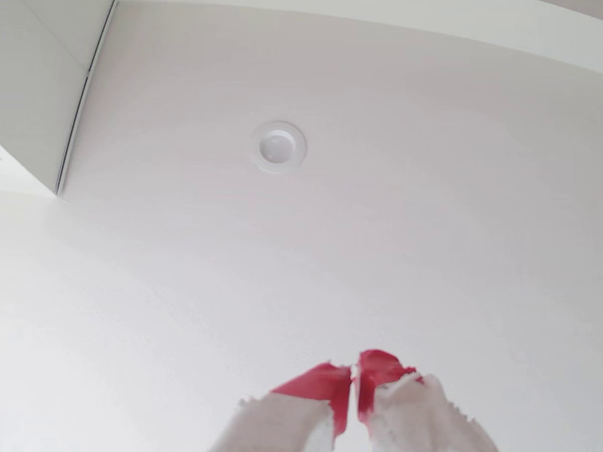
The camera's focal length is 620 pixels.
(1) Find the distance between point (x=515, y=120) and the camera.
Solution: Point (x=515, y=120) sits about 91.6 cm away.
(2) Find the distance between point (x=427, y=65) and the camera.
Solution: Point (x=427, y=65) sits about 93.8 cm away.
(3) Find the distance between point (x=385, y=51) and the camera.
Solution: Point (x=385, y=51) sits about 94.5 cm away.
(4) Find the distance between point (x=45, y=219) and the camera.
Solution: Point (x=45, y=219) sits about 89.9 cm away.
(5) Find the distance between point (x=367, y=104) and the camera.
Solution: Point (x=367, y=104) sits about 92.4 cm away.
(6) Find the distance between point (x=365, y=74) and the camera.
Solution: Point (x=365, y=74) sits about 93.6 cm away.
